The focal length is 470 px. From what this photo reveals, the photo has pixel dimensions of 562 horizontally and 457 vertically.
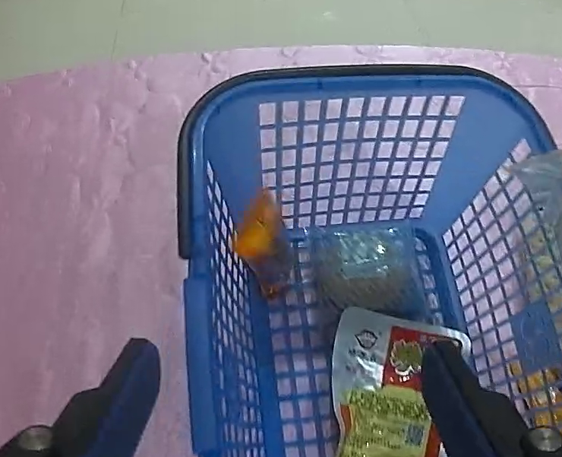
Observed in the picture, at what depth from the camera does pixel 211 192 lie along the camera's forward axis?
0.658 feet

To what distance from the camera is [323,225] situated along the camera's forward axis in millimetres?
307

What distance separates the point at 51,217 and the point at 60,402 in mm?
137

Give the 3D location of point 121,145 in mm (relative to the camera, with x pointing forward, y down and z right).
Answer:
(349, -65, -126)

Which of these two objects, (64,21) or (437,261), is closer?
(437,261)

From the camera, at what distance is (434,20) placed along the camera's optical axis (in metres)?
1.090

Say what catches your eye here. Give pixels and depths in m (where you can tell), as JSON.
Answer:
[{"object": "blue plastic basket", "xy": [219, 290]}, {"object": "small orange packet", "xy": [265, 241], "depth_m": 0.213}]

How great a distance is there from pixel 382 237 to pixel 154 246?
151 mm

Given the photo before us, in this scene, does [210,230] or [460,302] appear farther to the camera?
[460,302]

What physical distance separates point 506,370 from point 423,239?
4.44 inches

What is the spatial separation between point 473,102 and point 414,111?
0.033 metres

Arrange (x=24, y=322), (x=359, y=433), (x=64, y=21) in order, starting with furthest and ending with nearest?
(x=64, y=21) → (x=24, y=322) → (x=359, y=433)

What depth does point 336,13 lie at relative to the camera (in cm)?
108.5

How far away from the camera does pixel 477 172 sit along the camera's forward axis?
0.249 m

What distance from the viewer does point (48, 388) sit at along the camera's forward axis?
0.260 m

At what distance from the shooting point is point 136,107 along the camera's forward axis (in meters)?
0.367

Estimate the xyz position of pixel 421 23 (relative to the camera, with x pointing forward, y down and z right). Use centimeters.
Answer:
(107.9, -52.7, 36.0)

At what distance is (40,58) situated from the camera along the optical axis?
1.018 metres
